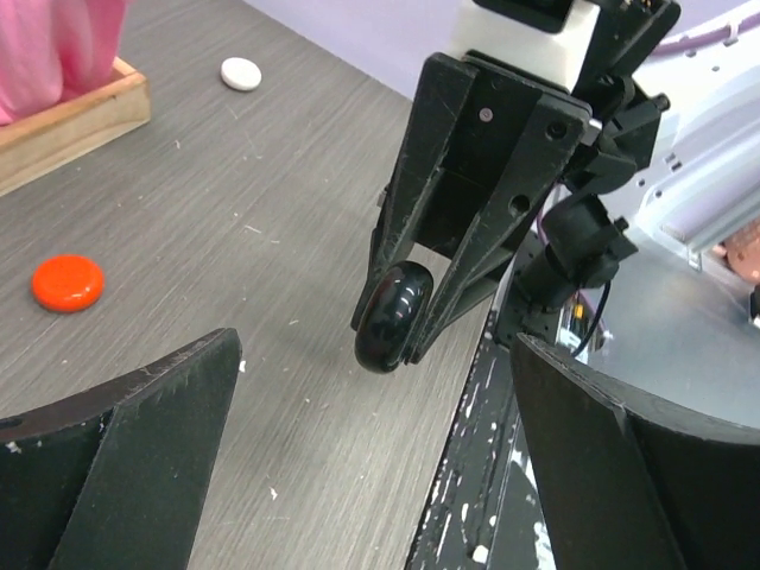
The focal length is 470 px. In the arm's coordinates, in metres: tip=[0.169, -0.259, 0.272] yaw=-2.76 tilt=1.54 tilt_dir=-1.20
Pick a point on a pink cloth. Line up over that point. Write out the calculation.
Pink cloth: at (59, 44)
Where the gripper would land: (269, 510)
Offset right in the image ≈ -0.242 m
Offset up in the image ≈ 0.326 m
Image right, in the arm's axes = (cos(yaw), sin(yaw)) = (cos(-2.76), sin(-2.76)) = (-0.928, -0.372)
Image up, in the arm's axes = (-sin(yaw), cos(yaw)) = (0.372, -0.928)
Move = offset right × image right + offset up × image up = -0.242 × (-0.928, -0.372) + 0.326 × (0.372, -0.928) = (0.346, -0.213) m
Goal = tip + move = (0.169, -0.259) + (0.346, -0.213) = (0.515, -0.472) m
Distance to move = √(0.346² + (-0.213)²) = 0.406 m
Lined up before the move (within 0.02 m)? 0.406 ≥ 0.02, so no
